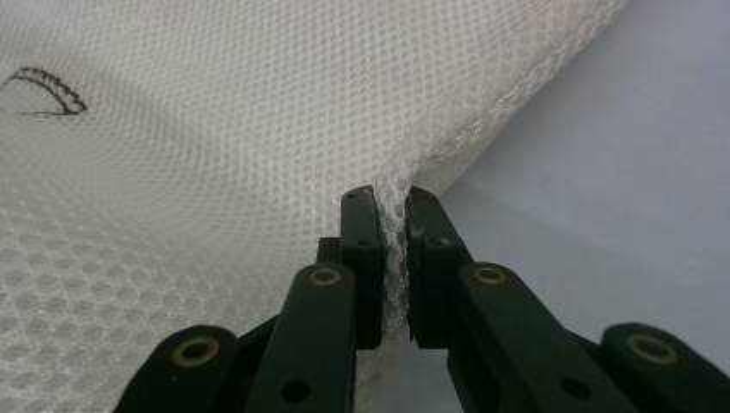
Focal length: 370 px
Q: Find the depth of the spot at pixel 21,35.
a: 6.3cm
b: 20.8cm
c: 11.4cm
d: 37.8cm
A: b
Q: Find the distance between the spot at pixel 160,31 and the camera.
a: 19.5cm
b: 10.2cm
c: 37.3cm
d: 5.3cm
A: a
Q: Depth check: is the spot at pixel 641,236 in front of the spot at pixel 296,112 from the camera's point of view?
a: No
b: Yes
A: b
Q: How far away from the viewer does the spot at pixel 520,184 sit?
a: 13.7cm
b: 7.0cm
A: a
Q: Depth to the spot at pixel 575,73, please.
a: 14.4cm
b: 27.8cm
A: a
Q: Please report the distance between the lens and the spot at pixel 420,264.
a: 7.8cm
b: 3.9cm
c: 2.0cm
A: a
